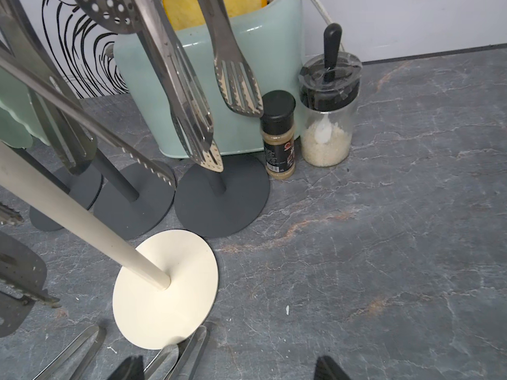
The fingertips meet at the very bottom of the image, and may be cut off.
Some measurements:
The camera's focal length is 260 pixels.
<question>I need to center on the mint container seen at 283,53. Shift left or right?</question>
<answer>right</answer>
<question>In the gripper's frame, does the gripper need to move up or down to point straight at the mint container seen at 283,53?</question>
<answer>up</answer>
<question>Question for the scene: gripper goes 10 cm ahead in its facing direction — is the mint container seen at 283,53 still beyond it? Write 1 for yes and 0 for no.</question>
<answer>1</answer>
